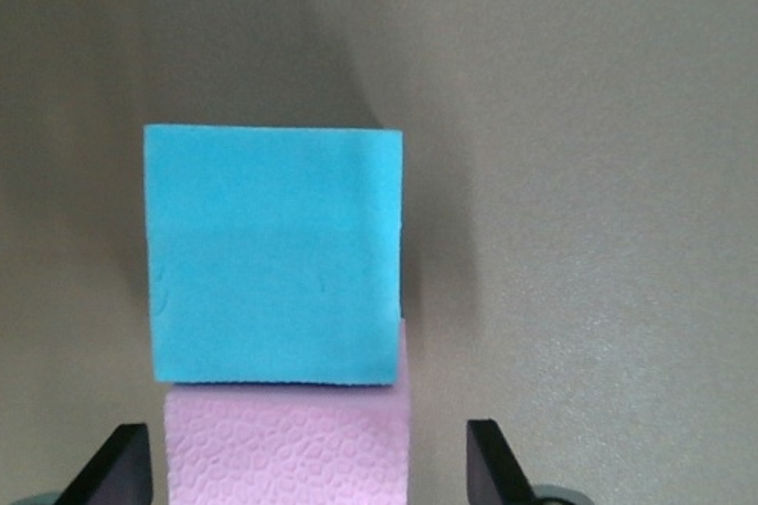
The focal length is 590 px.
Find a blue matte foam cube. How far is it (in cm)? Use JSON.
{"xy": [275, 223], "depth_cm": 13.4}
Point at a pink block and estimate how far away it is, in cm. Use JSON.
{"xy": [289, 475], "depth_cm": 13.9}
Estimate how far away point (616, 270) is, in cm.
18.8
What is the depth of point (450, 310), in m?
0.196
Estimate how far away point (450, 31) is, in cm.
18.4
